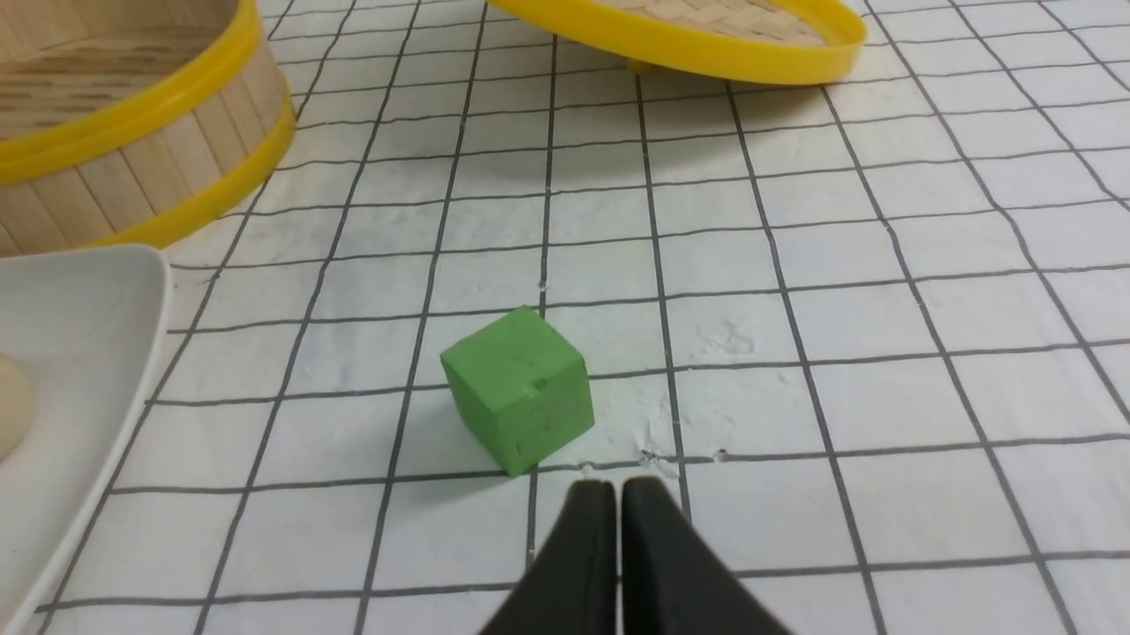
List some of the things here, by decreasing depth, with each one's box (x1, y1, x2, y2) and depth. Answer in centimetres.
round wooden basket: [0, 0, 295, 258], 34.5 cm
white plate: [0, 245, 171, 635], 32.8 cm
beige round object: [0, 353, 36, 460], 27.9 cm
green cube: [441, 307, 595, 476], 24.6 cm

